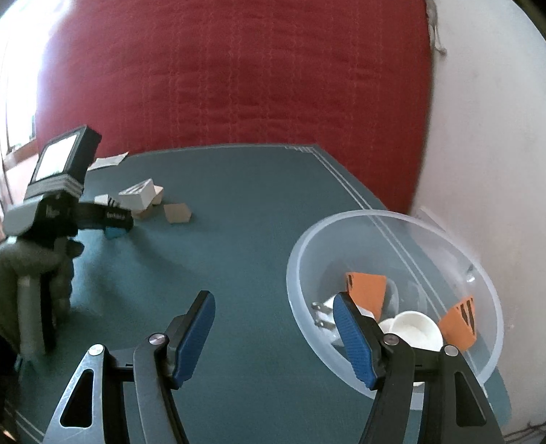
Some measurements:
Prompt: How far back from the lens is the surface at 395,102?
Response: 0.667 metres

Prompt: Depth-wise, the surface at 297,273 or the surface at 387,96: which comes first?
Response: The surface at 297,273

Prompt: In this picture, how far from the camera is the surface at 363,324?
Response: 0.079 metres

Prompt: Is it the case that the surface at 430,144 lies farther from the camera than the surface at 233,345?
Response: Yes

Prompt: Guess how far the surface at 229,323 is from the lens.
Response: 0.171 metres

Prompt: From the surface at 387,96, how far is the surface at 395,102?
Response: 0.044 metres

